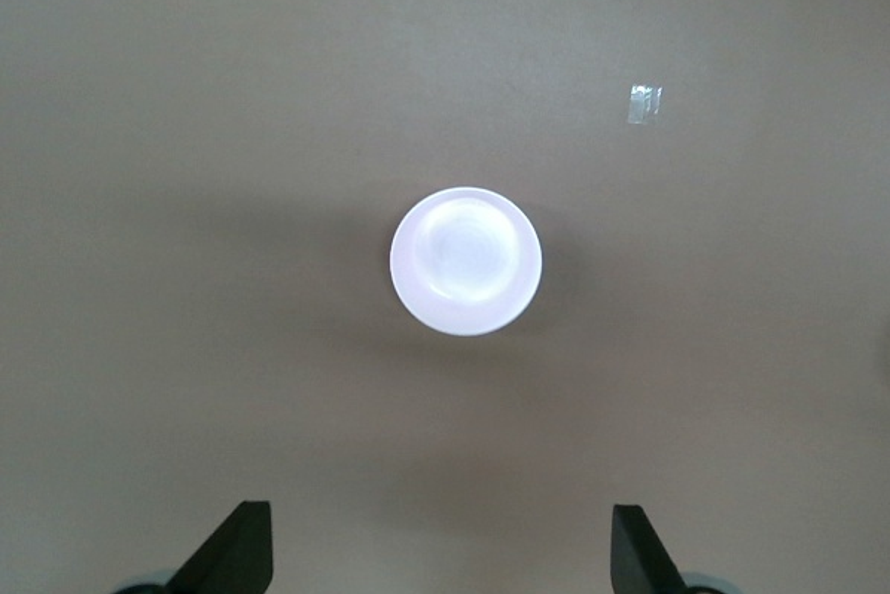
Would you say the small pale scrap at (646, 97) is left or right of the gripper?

right

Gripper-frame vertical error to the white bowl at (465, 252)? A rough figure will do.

3 inches up

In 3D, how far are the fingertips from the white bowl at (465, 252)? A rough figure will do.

~14 inches

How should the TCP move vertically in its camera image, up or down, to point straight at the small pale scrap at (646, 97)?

up

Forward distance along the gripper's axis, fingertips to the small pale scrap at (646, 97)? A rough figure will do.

~13 inches

